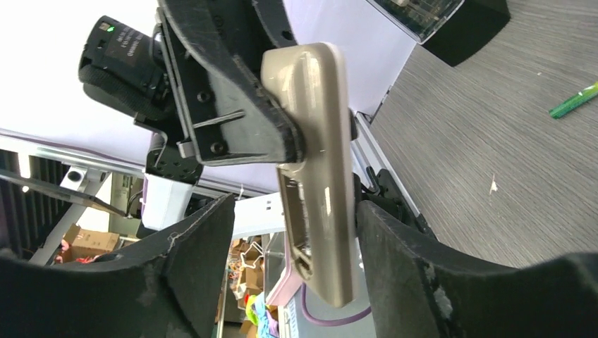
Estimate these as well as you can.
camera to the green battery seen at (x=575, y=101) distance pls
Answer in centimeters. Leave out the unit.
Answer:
27.3
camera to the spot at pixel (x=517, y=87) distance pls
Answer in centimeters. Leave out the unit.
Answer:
33.9
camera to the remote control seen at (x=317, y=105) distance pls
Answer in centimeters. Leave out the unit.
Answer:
11.8
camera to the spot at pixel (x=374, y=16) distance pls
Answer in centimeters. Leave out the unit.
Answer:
59.1
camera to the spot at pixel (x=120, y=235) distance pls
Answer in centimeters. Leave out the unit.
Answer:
384.8
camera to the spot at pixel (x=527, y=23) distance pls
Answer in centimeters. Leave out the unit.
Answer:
34.7
